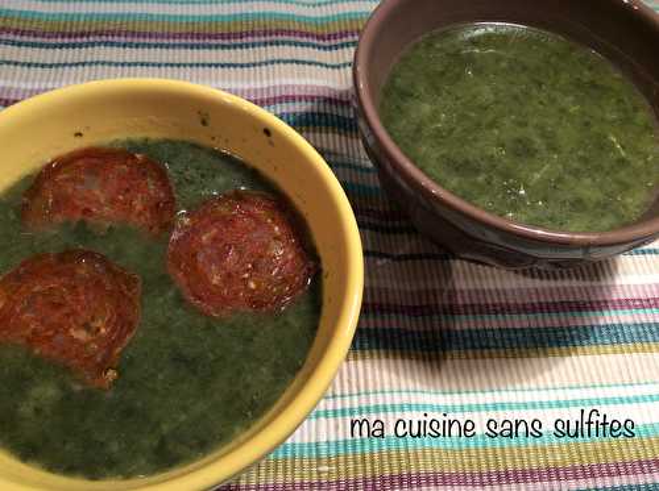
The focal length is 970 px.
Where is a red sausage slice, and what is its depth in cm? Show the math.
Pixel: (100, 191)
Endpoints: (25, 192), (171, 191)
Span in the image = sqrt((171 - 25)**2 + (192 - 191)**2) = 146 px
True span ~ 4.9 cm
Depth = focal length * true span / span in the image = 970 * 4.9 / 146 = 32.6 cm
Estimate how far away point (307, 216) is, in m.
0.325
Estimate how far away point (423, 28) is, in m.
0.391
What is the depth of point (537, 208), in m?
0.353
